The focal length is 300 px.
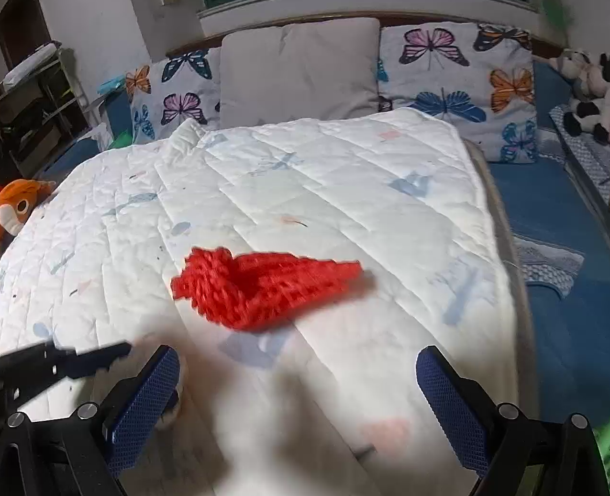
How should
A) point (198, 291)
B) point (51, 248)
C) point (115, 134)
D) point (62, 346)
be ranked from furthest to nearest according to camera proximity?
point (115, 134) > point (51, 248) > point (62, 346) > point (198, 291)

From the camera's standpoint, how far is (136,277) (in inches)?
9.43

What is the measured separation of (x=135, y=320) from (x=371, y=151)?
0.291 metres

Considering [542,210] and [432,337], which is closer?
[432,337]

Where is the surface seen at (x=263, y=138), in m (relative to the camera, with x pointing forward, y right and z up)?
(0.384, -0.056, 0.152)

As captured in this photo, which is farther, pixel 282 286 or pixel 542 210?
pixel 542 210

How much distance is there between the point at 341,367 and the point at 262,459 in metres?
0.070

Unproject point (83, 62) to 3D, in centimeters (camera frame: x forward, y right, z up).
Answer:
(114.0, -133.0, 117.2)

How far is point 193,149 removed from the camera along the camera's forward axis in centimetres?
40.8

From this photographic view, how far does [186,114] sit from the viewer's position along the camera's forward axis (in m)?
1.019

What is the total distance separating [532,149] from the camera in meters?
0.755

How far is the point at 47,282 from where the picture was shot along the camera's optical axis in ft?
0.883

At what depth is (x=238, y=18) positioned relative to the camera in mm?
1401

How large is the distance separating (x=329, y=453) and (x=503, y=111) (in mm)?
1016

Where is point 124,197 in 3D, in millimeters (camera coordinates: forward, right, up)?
(353, -251, 75)

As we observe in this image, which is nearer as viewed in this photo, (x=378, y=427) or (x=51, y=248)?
(x=378, y=427)

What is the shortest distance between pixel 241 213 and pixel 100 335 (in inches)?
6.80

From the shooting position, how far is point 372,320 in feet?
0.583

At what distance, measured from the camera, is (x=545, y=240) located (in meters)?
0.552

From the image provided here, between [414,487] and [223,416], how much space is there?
0.115 metres

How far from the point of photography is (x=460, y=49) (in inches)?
26.18

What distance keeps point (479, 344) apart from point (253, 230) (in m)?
0.198

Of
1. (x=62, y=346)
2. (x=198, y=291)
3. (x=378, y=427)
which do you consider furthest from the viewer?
(x=62, y=346)
